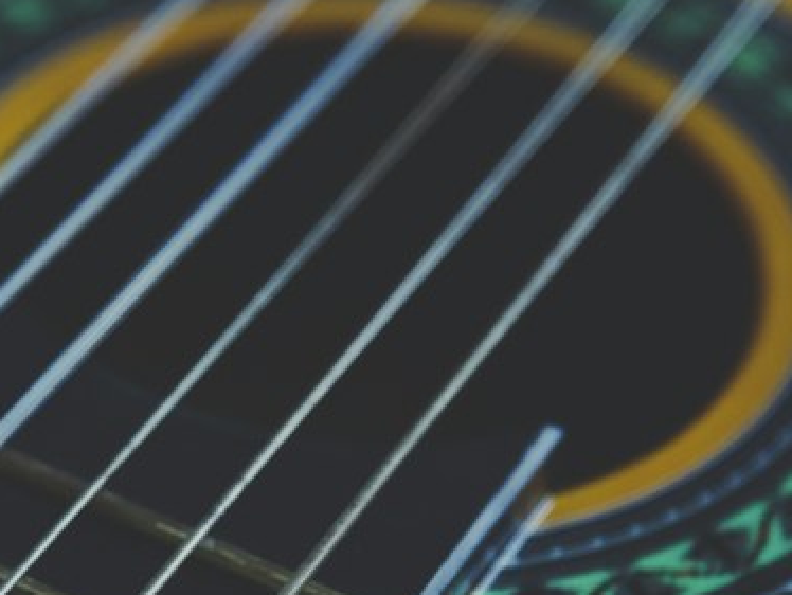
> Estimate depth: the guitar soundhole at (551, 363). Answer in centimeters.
36.7
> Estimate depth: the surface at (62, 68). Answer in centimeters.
34.7
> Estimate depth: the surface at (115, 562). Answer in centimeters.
28.7
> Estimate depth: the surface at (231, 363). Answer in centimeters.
37.0
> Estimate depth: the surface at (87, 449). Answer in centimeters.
29.8
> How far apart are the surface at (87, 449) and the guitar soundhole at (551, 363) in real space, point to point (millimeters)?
88
